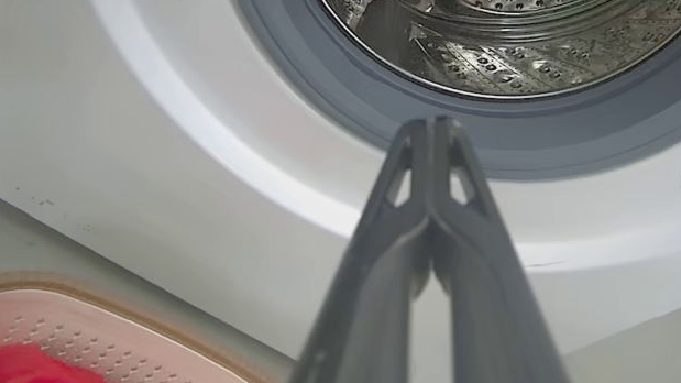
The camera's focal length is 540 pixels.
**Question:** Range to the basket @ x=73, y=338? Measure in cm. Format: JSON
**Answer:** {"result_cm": 44.4}

